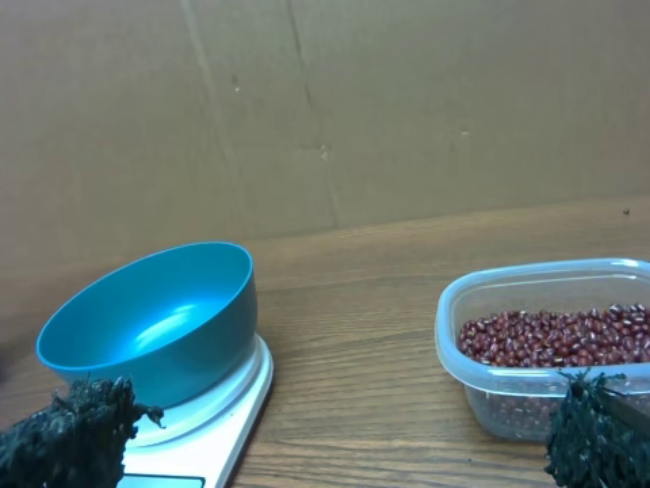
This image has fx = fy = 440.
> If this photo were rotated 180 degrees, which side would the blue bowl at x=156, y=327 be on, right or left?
Right.
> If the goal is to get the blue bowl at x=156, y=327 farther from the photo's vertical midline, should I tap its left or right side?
Right.
